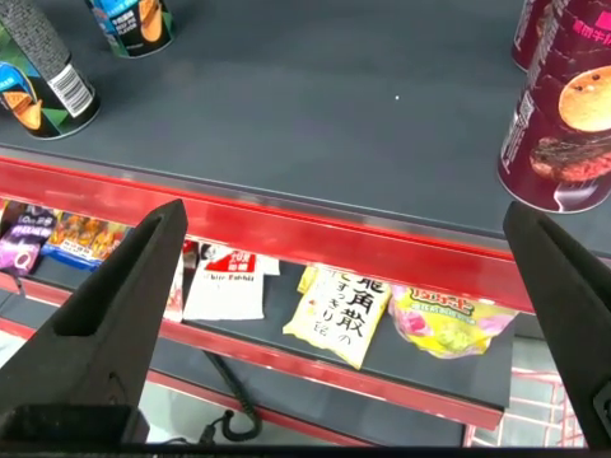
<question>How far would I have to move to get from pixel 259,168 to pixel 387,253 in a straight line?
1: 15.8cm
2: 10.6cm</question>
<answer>2: 10.6cm</answer>
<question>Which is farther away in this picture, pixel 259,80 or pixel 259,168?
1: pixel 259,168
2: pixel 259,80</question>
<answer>2: pixel 259,80</answer>
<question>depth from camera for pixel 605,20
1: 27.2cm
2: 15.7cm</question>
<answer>2: 15.7cm</answer>
